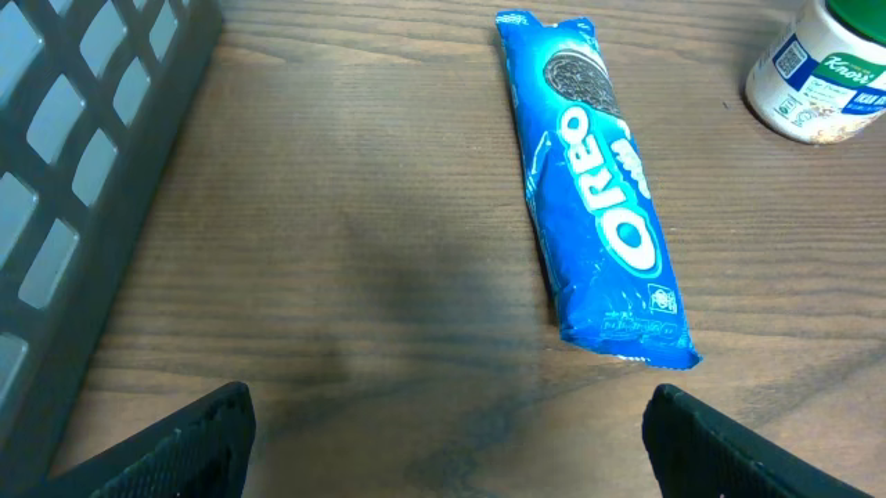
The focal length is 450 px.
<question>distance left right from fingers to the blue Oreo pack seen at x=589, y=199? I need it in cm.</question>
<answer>right: 6.2 centimetres</answer>
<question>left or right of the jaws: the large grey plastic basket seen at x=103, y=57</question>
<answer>left</answer>
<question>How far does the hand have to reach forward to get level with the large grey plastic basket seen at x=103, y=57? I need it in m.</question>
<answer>0.088 metres</answer>
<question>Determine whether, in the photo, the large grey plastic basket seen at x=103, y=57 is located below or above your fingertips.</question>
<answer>above</answer>
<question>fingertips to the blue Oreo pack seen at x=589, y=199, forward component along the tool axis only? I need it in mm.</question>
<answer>112 millimetres</answer>
